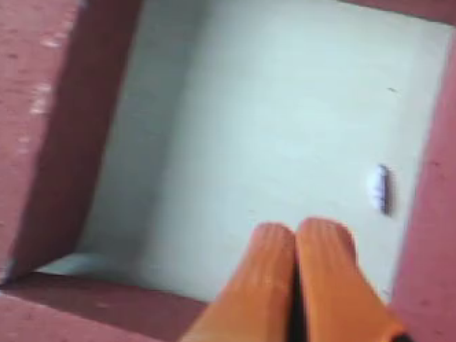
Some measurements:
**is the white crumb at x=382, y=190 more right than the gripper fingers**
Yes

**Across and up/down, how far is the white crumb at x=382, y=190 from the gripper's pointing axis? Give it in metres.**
0.031 m right / 0.047 m down

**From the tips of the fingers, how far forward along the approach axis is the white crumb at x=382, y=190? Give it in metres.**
0.114 m

